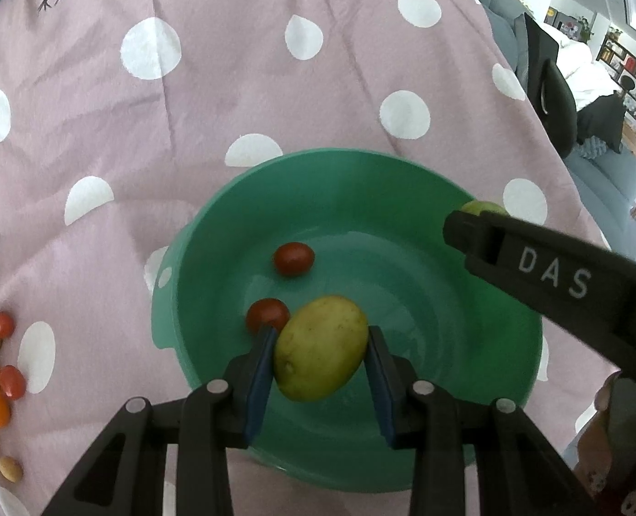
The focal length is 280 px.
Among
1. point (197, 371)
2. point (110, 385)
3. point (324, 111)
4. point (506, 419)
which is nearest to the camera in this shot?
point (506, 419)

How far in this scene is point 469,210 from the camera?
122 mm

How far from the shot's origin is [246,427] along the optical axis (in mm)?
65

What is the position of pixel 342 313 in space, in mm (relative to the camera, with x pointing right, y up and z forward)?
(9, -20, 102)

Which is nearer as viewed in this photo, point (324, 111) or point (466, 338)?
point (466, 338)

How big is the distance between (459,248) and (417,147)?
0.23 m

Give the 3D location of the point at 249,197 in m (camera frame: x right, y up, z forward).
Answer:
(-0.043, 0.038, 0.169)

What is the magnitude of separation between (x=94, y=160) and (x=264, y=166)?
0.711 feet

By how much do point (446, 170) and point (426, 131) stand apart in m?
0.06

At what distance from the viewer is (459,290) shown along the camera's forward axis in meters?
0.19

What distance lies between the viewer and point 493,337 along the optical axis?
151 millimetres

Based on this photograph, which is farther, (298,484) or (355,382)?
(355,382)

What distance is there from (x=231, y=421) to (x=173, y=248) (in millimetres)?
95

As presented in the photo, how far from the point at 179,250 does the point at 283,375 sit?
0.252 ft

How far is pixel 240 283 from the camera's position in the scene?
188mm

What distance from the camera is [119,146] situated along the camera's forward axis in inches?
8.93

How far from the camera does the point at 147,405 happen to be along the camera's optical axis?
6.4cm

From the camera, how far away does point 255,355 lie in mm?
92

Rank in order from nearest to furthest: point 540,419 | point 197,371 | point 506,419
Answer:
point 506,419
point 197,371
point 540,419

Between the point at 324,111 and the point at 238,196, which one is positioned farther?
the point at 324,111

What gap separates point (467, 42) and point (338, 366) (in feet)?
1.45

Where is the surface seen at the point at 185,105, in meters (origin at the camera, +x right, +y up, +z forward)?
(-0.144, 0.165, 0.247)

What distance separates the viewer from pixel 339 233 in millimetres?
228
